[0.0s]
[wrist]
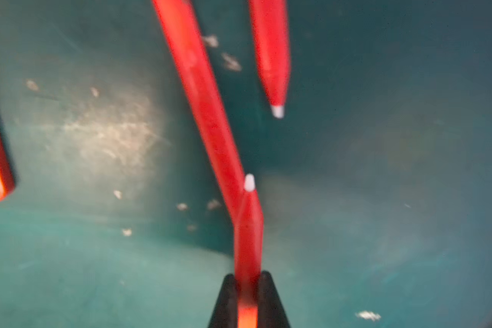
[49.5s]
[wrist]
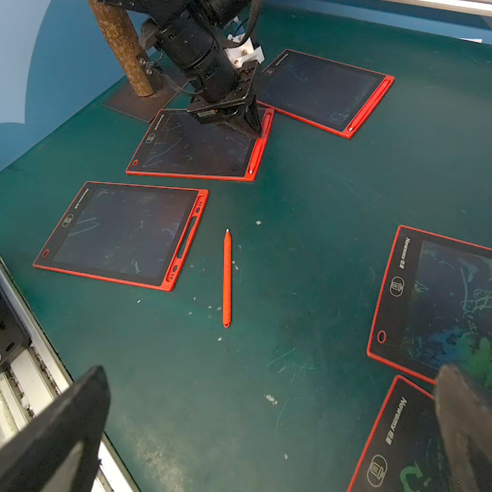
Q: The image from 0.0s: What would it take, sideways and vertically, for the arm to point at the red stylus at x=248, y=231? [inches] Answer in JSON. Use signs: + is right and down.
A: {"right_in": 0.1, "down_in": -1.0}
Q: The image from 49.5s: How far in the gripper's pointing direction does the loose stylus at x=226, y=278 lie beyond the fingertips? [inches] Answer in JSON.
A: {"estimate_in": 10.2}
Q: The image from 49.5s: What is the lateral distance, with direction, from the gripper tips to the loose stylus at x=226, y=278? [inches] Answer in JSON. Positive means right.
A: {"right_in": -1.9}
